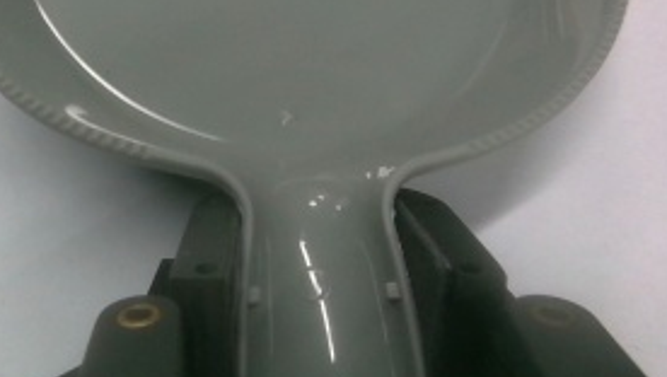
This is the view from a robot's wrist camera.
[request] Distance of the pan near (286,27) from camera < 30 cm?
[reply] Yes.
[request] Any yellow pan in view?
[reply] No.
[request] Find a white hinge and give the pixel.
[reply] White hinge not visible.
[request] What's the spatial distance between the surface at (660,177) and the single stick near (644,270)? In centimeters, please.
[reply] Single stick not visible.
